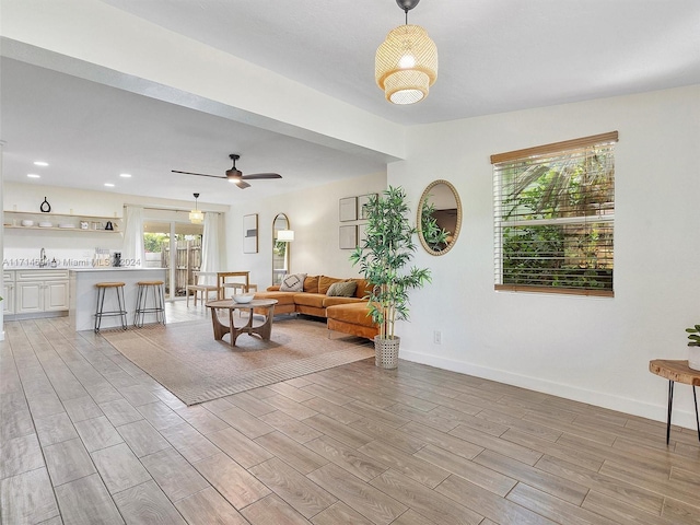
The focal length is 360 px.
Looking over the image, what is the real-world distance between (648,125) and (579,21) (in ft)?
3.95

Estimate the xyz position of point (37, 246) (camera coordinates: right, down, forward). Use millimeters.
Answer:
(-6321, -321, 7246)

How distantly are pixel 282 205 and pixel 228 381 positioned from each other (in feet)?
18.2

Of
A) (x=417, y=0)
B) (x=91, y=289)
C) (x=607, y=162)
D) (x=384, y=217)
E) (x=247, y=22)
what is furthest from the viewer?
(x=91, y=289)

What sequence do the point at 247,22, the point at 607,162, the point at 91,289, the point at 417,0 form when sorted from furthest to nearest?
the point at 91,289 → the point at 607,162 → the point at 247,22 → the point at 417,0

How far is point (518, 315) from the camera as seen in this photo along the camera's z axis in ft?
10.8

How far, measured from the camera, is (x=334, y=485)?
1.86 metres

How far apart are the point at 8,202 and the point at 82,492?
771cm

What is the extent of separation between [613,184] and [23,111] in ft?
17.9

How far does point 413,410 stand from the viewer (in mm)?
2760

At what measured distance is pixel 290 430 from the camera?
244 cm

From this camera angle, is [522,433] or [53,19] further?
[522,433]

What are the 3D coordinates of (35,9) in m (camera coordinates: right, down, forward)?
(-1.63, -1.31, 1.85)

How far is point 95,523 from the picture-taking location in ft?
5.19

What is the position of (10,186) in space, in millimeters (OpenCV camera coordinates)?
(-6604, -1478, 6961)

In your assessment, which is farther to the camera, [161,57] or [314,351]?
[314,351]

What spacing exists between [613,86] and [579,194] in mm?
805

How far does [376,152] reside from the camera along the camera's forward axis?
3.77m

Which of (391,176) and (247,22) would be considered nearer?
(247,22)

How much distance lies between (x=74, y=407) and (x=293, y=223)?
18.6ft

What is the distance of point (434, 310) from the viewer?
386cm

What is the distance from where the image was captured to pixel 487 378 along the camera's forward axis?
3.45 m

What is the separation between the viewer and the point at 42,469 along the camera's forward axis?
197 cm
